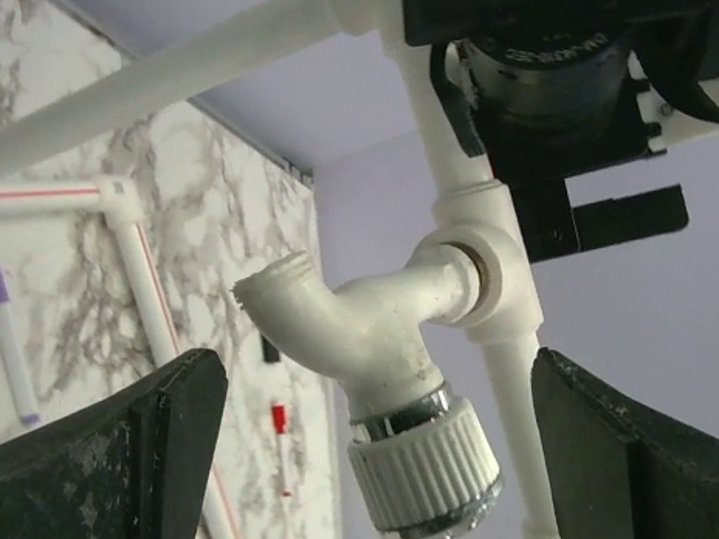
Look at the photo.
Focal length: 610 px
Question: Tell me how far into the scene the point at (557, 391) sits, measured from the camera.
A: 7.9cm B: 11.9cm
Answer: B

Question: Distance from camera: which is greater, the point at (591, 395) or the point at (705, 199)?
A: the point at (591, 395) B: the point at (705, 199)
Answer: B

Question: Taking 6cm as the threshold, is the point at (219, 375) beyond it from the camera?
A: Yes B: No
Answer: A

Question: Does the point at (293, 270) appear deeper in the image than the point at (271, 152)?
A: No B: Yes
Answer: A

